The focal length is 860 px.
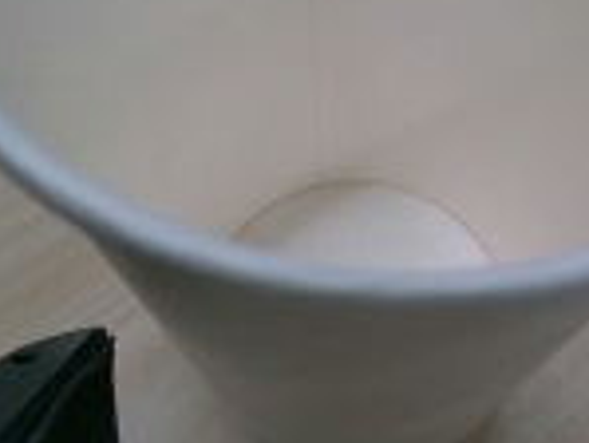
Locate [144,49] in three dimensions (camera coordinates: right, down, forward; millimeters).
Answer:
(-17, -20, 104)

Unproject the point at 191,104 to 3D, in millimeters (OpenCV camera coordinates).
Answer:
(-14, -16, 121)

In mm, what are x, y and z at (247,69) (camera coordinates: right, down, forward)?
(-6, -21, 127)

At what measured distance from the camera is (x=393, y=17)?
136mm

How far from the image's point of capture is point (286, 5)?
0.438 ft

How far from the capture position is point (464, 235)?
0.163m

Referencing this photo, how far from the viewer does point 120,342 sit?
17.0 cm

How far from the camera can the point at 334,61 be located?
14.0cm

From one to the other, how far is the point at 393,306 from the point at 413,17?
9.2 cm

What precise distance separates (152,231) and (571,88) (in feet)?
0.237

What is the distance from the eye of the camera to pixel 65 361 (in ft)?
0.295

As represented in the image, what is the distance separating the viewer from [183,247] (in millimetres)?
51

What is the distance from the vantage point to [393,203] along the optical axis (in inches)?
6.56

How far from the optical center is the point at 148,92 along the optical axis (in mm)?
107
